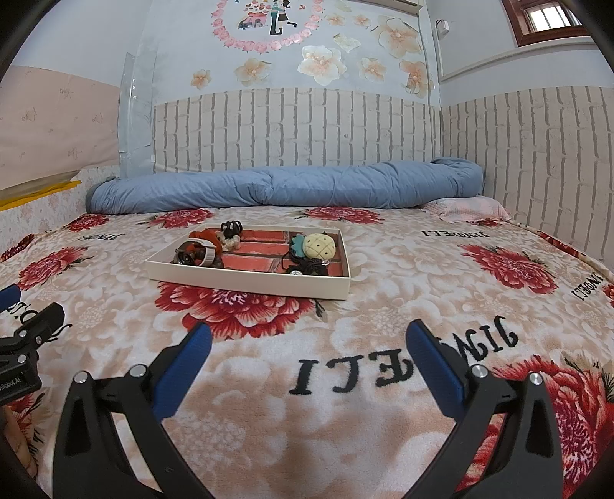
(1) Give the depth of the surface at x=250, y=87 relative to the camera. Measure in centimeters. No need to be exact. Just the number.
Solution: 109
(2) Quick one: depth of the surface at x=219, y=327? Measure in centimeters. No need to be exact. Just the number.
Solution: 25
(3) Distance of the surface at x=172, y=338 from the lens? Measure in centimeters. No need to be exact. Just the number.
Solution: 22
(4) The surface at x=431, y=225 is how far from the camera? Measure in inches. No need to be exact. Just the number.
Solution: 28
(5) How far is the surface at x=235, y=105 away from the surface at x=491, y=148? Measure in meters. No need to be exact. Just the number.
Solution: 1.40
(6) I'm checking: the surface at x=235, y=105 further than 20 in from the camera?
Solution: yep
